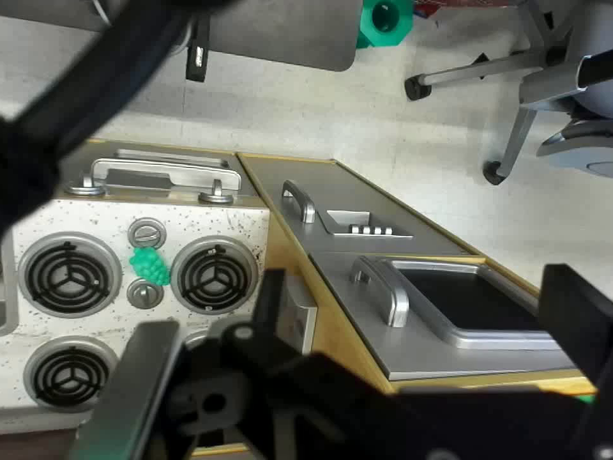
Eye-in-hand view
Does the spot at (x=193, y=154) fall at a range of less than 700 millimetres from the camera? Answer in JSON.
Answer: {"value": false}
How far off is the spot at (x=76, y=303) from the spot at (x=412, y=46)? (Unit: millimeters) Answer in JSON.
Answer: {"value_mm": 1046}
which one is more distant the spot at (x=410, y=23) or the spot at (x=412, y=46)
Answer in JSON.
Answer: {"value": "spot at (x=412, y=46)"}
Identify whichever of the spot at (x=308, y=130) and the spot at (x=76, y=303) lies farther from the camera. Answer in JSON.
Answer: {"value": "spot at (x=308, y=130)"}
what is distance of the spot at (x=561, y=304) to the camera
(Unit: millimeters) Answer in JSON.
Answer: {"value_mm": 142}
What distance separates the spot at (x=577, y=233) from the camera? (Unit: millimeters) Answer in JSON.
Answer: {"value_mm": 1600}
